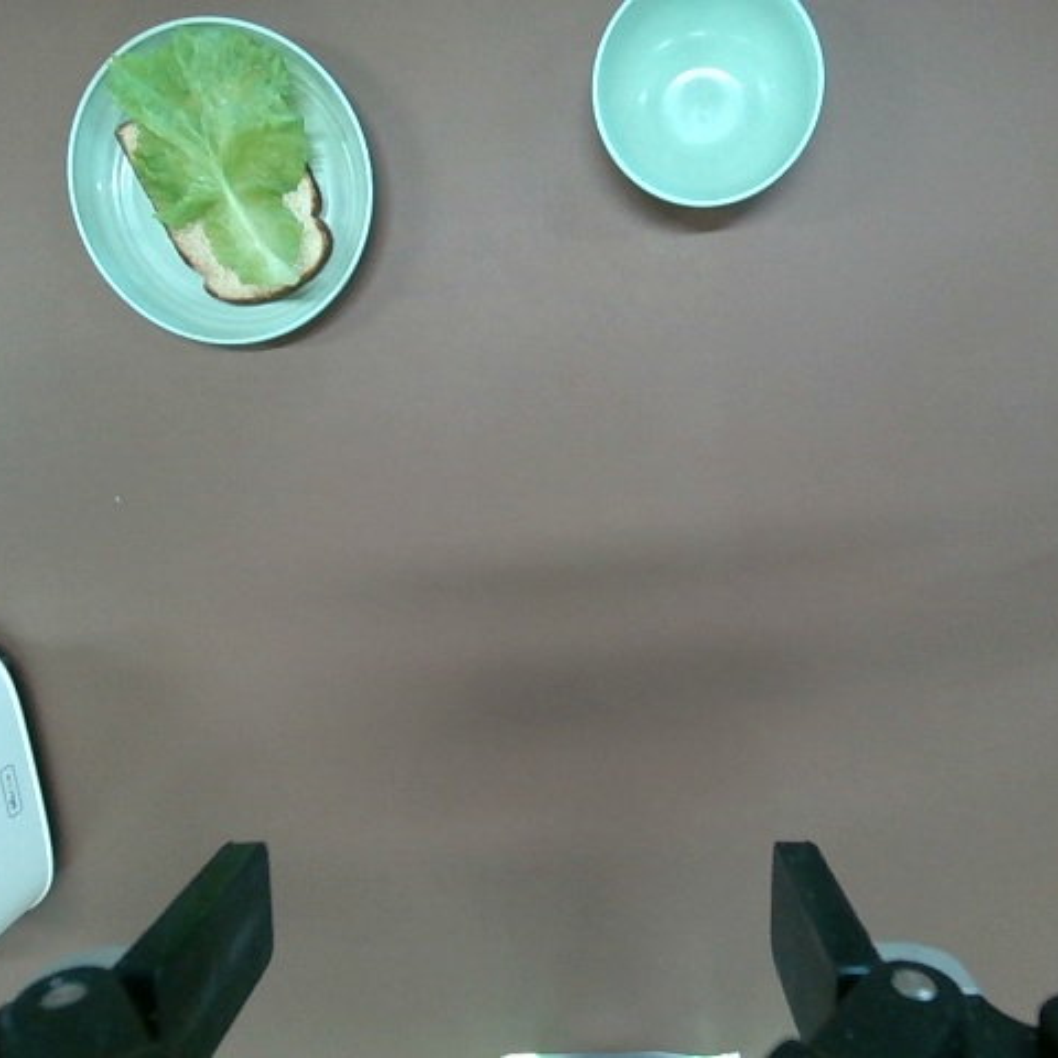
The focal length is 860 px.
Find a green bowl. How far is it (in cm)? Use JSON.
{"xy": [706, 87], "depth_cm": 53.2}
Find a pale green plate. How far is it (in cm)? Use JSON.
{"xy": [133, 252], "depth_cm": 56.6}
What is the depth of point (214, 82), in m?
0.526
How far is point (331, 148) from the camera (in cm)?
55.2
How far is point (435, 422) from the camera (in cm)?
59.3
